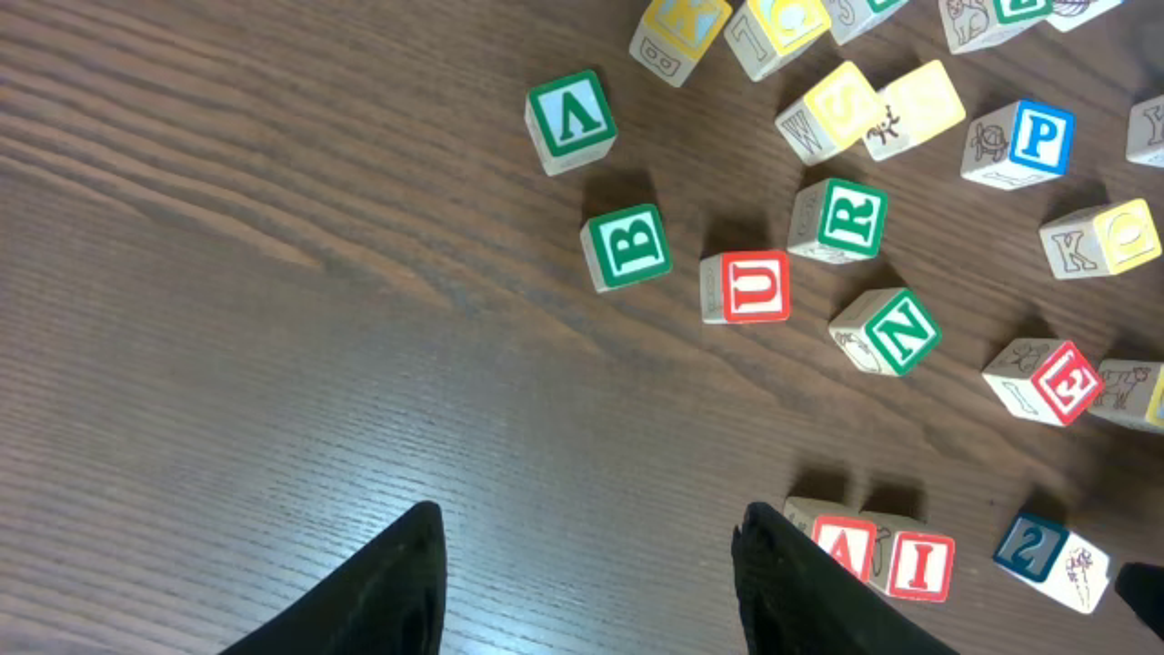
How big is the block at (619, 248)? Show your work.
Physical size ≈ 3.4 cm
Opposite edges: (585, 258), (664, 237)
Apparent size = sqrt((664 - 585)^2 + (258 - 237)^2) = 82 px
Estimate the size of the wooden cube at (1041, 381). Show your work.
Physical size ≈ 4.2 cm
Opposite edges: (1008, 410), (1077, 351)
Apparent size = sqrt((1077 - 1008)^2 + (410 - 351)^2) = 91 px
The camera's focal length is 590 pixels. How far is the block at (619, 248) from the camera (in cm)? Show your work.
Distance = focal length * physical size / apparent size = 590 * 3.4 / 82 = 24.5 cm
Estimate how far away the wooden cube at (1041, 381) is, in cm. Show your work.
Distance = focal length * physical size / apparent size = 590 * 4.2 / 91 = 27.2 cm
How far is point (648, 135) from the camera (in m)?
0.278
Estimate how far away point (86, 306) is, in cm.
24.8
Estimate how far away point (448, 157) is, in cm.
26.6
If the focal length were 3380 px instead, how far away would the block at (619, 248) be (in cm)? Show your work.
Distance = focal length * physical size / apparent size = 3380 * 3.4 / 82 = 140.1 cm
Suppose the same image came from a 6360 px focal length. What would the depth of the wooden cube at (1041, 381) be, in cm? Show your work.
Distance = focal length * physical size / apparent size = 6360 * 4.2 / 91 = 293.5 cm
